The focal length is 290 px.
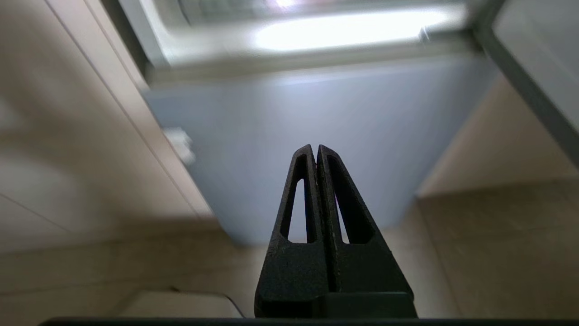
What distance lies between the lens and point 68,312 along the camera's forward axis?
1.004 metres

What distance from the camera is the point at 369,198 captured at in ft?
2.715

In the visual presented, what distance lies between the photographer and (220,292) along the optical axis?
1016 millimetres

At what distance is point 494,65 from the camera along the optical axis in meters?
0.478
